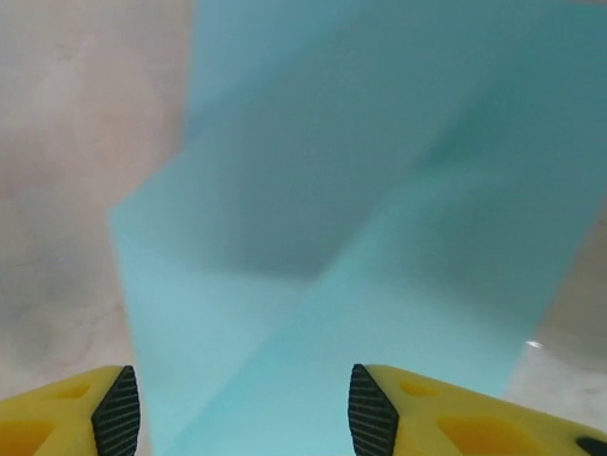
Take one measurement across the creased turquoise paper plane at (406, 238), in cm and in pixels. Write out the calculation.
Actual size ≈ 9.3 cm
Edge pixels: (192, 119), (541, 314)
Size in the image = √((541 - 192)² + (314 - 119)²) = 400 px
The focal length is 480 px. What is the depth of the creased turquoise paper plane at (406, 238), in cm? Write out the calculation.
Depth = focal length · actual size / size in the image = 480 · 9.3 / 400 = 11.2 cm
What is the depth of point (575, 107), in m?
0.081
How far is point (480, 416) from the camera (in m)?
0.068
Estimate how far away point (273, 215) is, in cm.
12.6
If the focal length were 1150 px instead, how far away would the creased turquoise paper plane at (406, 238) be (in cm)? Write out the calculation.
Depth = focal length · actual size / size in the image = 1150 · 9.3 / 400 = 26.7 cm
